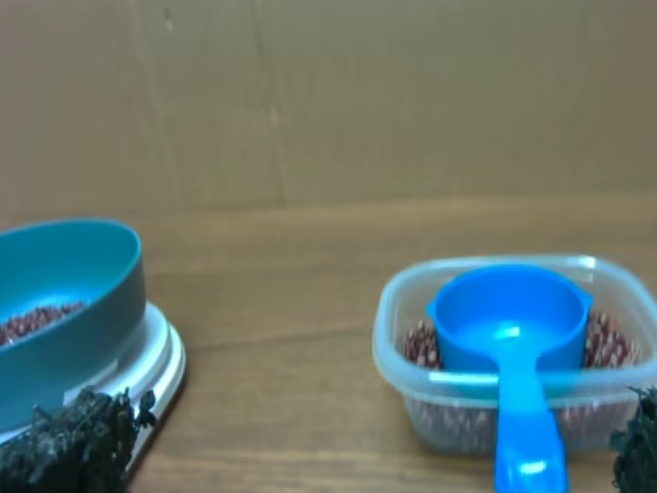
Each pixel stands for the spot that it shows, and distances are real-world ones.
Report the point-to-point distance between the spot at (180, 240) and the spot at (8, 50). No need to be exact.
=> 30 cm
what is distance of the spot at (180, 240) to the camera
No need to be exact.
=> 60 cm or so.
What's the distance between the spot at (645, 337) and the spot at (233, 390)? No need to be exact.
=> Best guess: 27 cm.
